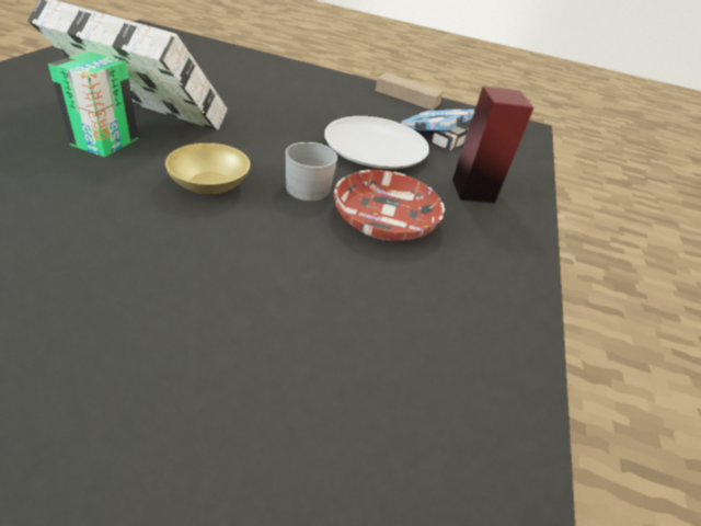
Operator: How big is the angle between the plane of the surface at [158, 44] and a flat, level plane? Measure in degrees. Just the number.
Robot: 39
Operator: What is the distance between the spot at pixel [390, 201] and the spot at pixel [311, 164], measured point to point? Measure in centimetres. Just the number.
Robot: 10
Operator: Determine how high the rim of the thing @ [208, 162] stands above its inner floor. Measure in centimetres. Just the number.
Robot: 2
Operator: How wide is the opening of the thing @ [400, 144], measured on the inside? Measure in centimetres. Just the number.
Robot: 13
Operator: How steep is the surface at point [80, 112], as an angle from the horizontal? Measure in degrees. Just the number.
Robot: 90
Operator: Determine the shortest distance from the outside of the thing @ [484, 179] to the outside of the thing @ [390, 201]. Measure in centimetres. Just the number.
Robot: 5
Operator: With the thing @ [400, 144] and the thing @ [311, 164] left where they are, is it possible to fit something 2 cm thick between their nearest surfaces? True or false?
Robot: true
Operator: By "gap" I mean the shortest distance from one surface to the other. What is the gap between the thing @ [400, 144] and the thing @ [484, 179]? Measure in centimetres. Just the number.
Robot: 4
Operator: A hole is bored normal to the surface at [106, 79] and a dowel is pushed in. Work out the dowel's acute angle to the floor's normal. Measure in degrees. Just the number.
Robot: 90
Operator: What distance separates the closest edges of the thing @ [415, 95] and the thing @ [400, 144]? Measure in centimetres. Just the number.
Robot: 12
